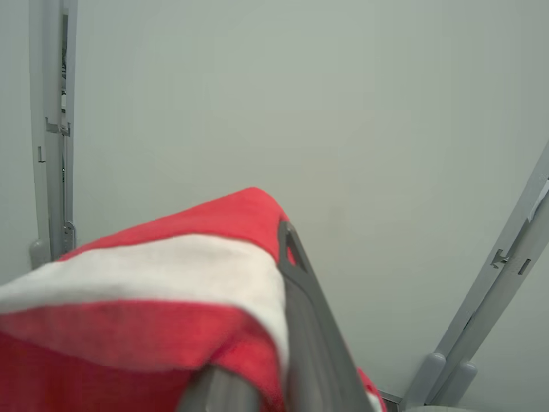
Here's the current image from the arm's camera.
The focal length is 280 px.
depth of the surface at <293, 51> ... 518 mm
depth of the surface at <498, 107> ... 482 mm
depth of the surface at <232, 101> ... 568 mm
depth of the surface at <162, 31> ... 553 mm
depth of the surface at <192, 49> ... 552 mm
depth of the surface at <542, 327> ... 563 mm
